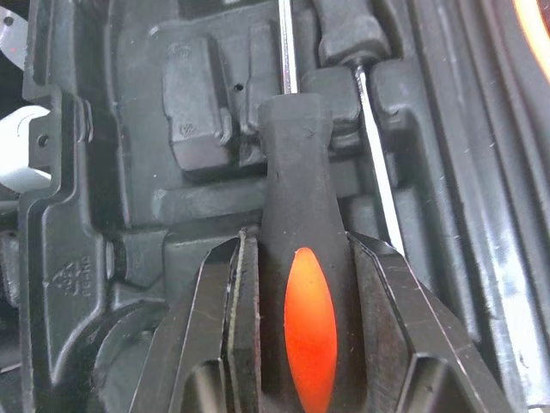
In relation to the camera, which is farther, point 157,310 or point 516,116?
point 157,310

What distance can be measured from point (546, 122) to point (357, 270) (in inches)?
2.69

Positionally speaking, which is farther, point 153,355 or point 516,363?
point 516,363

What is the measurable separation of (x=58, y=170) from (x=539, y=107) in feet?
0.51

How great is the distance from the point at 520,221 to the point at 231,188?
0.09 meters

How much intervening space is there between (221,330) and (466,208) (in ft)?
0.25

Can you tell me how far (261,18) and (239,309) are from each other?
12.5 centimetres

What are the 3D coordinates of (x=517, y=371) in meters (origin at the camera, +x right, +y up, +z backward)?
(0.062, -0.042, -0.083)

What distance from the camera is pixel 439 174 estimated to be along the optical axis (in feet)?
0.33

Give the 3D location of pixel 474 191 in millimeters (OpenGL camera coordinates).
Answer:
(57, 4, -95)

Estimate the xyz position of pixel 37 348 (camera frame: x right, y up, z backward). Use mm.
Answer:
(-81, -49, -113)

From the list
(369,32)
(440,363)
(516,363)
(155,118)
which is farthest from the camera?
(155,118)

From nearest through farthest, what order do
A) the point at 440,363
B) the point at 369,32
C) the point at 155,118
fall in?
the point at 440,363 → the point at 369,32 → the point at 155,118

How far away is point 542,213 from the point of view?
90 millimetres

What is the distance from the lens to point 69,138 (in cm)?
12.7

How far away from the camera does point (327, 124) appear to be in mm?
91

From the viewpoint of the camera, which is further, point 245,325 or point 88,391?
point 88,391

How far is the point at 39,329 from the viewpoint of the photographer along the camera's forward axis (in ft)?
0.38

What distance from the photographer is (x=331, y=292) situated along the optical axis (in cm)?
7.8

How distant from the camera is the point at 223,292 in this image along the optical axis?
0.07 m

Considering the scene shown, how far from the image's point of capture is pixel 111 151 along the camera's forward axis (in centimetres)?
13.9

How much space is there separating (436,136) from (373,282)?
5.5 centimetres

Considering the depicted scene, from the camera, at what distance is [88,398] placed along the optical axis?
4.64 inches
